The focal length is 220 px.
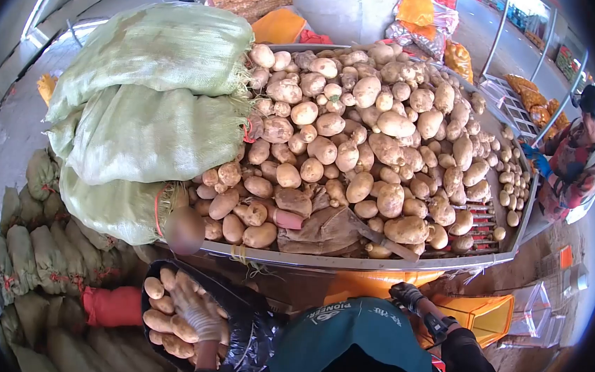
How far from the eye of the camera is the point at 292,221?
1.634ft

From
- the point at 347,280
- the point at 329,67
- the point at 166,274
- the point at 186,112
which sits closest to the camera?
the point at 186,112

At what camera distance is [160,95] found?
1.472 ft

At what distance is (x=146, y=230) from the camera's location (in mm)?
454

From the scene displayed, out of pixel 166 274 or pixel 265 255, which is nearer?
pixel 265 255

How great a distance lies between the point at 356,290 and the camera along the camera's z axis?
2.581 feet

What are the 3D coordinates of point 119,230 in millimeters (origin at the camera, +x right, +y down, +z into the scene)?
(-486, 121, 432)

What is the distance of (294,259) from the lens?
1.597ft

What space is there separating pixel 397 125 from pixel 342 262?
35.9 cm

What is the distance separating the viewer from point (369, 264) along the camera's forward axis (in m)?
0.47

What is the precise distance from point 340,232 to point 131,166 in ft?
1.77

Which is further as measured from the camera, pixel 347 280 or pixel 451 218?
pixel 347 280

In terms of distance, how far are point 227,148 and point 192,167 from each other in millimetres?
101

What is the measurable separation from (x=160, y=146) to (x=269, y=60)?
38.2 cm

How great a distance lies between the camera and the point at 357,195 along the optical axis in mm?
518

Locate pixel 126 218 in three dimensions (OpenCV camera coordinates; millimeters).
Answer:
(-455, 86, 438)

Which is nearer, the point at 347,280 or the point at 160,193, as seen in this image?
the point at 160,193

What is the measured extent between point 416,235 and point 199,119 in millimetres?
594

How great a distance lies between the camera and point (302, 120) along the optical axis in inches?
20.98

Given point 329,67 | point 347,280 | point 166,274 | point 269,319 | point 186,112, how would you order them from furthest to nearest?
point 347,280 → point 269,319 → point 166,274 → point 329,67 → point 186,112

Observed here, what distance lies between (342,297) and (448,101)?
0.89m

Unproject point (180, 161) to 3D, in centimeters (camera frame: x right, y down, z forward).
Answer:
(-28.3, -6.1, 46.9)

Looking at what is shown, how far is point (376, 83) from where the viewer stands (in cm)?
50.7
